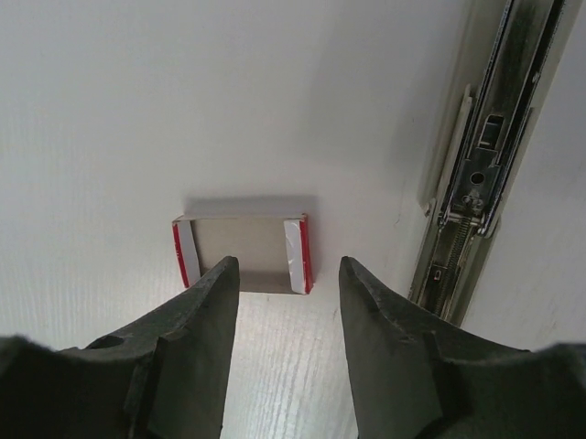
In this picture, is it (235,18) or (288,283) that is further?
(288,283)

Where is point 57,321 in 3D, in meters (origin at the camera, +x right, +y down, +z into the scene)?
(-0.157, 0.068, 0.259)

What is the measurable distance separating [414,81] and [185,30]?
0.102 metres

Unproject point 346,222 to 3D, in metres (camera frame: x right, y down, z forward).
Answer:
(0.024, 0.001, 0.181)

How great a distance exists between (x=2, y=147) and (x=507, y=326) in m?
0.284

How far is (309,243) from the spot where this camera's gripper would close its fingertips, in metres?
0.040

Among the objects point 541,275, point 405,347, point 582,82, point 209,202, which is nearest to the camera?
point 405,347

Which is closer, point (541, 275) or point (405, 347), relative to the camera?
point (405, 347)

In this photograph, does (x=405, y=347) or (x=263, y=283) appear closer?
(x=405, y=347)

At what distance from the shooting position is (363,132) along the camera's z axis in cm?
16.6

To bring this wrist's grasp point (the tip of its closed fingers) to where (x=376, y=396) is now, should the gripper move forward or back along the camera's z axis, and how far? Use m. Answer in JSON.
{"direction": "back", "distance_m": 0.065}

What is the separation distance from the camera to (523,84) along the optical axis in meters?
0.121

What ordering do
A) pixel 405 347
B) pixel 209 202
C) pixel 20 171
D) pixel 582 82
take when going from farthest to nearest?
pixel 20 171 > pixel 209 202 > pixel 582 82 > pixel 405 347

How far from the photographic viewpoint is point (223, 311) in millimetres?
110

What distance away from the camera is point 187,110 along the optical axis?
186 mm

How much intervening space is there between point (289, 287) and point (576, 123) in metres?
0.138

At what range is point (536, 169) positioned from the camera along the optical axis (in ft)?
0.499

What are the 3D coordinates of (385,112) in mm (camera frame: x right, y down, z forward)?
(38, -44, 161)

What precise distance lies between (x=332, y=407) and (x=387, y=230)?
0.356ft

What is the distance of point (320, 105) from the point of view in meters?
0.167

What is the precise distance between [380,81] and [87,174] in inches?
6.33

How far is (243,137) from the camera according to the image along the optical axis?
0.182 metres

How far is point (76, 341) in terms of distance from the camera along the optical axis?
26.0cm

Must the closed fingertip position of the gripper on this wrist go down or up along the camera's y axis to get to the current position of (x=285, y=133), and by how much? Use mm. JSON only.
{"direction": "up", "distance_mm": 55}

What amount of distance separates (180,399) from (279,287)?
0.132 m

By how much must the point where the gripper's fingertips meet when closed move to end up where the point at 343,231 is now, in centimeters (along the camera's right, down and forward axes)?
(2.5, -1.2, 3.3)

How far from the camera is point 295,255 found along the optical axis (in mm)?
184
